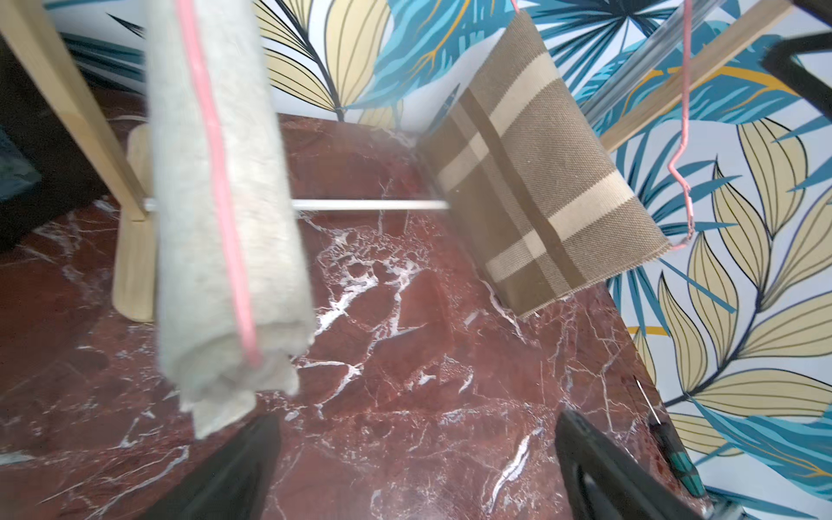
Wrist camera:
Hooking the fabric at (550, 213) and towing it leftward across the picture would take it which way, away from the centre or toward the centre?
Toward the centre.
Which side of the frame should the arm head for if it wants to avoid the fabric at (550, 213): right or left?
Left.
